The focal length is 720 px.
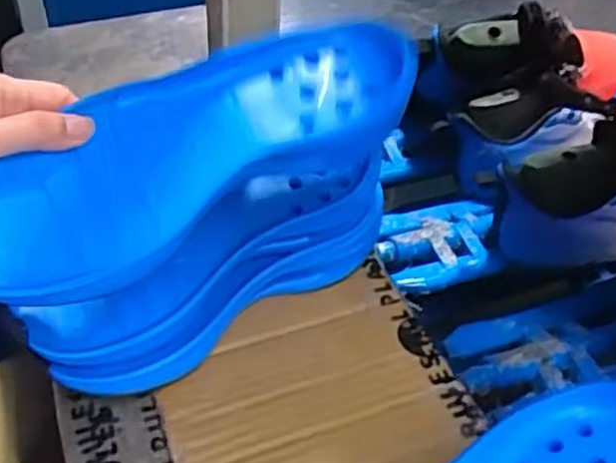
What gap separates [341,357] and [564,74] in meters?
0.364

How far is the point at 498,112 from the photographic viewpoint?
659mm

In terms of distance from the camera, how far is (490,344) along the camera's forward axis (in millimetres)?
546

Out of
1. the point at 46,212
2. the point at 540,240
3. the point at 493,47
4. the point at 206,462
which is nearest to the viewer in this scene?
the point at 46,212

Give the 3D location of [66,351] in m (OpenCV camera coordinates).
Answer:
(-0.139, 0.068, 0.416)

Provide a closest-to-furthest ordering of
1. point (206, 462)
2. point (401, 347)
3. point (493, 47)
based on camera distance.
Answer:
point (206, 462)
point (401, 347)
point (493, 47)

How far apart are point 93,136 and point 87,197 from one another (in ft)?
0.111

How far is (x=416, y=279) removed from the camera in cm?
59.9

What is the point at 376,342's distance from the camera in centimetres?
48.8

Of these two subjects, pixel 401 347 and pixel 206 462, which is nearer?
pixel 206 462

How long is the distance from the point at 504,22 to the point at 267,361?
1.280ft

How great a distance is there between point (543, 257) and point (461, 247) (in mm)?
67

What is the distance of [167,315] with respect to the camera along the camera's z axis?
442mm

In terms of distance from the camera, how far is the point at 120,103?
0.379 m

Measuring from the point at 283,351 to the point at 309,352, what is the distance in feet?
0.055

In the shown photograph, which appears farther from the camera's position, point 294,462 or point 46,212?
point 294,462

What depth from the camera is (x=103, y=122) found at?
375 mm

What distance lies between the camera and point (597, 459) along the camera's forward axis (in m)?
0.361

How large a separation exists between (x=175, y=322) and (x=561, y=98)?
41.4 cm

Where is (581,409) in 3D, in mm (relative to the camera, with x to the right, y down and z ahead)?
(138, 89, 380)

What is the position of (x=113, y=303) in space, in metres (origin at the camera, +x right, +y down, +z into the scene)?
(-0.119, 0.044, 0.442)

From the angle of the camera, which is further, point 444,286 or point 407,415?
point 444,286

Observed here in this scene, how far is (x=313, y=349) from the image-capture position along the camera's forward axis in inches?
18.89
